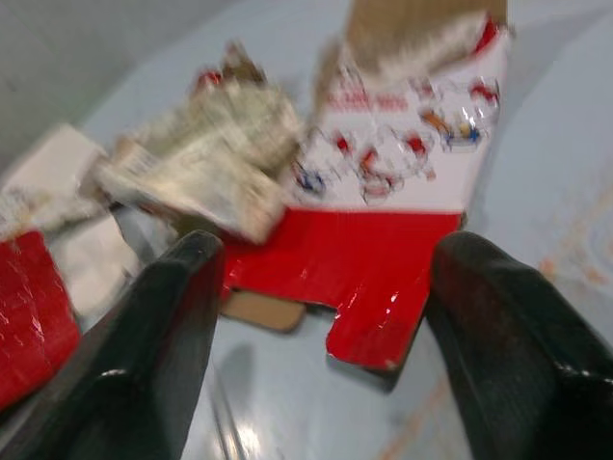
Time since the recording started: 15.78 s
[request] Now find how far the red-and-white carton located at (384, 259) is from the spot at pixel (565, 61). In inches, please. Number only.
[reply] 4.5
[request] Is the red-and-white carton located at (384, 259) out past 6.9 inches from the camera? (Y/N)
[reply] N
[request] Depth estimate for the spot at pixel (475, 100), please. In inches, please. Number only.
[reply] 6.2
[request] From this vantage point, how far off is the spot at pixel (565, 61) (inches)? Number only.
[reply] 6.0
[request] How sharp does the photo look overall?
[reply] It is rather soft, with the background and the nearby fingers noticeably blurry.
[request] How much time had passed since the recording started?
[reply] 15.78 s
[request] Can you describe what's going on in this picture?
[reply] Two dark gripper fingers reach in from the bottom of the view over a pale, shiny surface. Between and beyond them lies a flattened red and white piece of printed packaging with small cartoon-like drawings, next to a crumpled, pale wrapper-like item. Another red item and some whitish pieces sit at the left edge.
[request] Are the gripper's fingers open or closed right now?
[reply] Open
